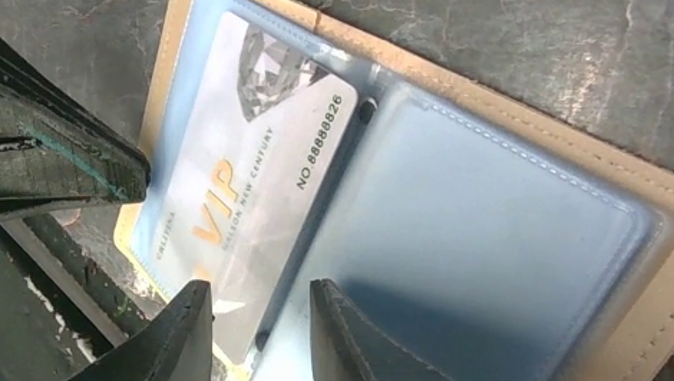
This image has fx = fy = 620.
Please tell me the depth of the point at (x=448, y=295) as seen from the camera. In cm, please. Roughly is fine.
13 centimeters.
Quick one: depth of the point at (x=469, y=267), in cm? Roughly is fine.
13 centimeters.
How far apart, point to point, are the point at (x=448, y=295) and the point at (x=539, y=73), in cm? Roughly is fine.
5 centimeters.
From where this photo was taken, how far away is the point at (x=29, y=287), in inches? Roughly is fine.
10 inches.
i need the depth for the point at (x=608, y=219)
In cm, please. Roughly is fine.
12 centimeters.
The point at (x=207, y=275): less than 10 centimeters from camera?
No.
